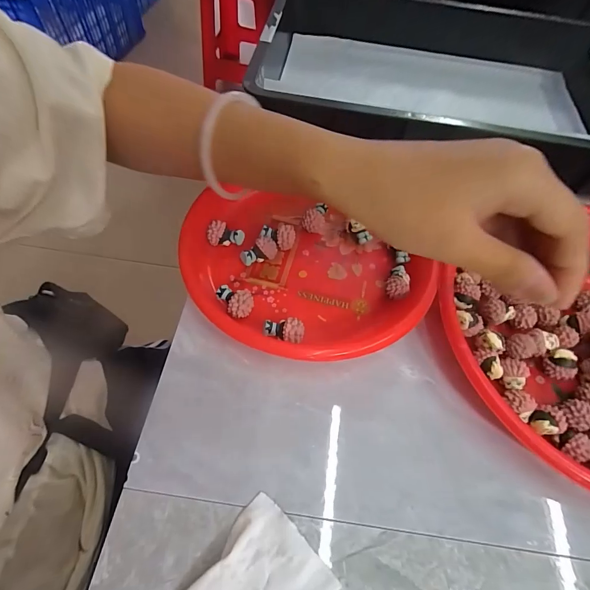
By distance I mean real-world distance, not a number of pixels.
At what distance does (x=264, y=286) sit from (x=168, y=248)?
105.1cm

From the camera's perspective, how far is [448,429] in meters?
0.229

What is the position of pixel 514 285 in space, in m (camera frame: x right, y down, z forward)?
(0.106, -0.004, 0.165)

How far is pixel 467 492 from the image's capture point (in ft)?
0.693

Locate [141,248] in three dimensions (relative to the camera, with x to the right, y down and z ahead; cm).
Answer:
(-54.6, -16.6, 121.6)

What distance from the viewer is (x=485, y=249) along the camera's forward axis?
159 millimetres

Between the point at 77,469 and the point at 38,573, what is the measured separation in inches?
2.92

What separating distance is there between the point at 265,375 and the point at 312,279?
8.7cm

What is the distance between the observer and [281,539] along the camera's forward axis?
0.190 meters

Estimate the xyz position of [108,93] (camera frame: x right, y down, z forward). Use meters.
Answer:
(-0.120, -0.130, 0.220)

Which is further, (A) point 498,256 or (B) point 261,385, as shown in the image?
(B) point 261,385

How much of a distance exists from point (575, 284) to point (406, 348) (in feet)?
0.374

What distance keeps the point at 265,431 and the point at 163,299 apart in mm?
1159

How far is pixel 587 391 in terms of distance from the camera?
234 millimetres

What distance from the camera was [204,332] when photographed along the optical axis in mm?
250

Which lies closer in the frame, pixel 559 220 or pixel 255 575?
pixel 559 220

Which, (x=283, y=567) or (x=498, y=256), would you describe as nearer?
(x=498, y=256)

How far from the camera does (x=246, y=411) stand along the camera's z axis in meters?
0.228

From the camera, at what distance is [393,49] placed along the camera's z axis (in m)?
0.455

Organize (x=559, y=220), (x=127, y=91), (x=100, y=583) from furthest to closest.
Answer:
(x=127, y=91) > (x=100, y=583) > (x=559, y=220)

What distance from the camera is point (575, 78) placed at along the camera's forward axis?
1.380ft

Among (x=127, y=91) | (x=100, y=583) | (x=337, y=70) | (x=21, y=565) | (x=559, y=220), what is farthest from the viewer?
(x=337, y=70)

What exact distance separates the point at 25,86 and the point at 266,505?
27.1 centimetres
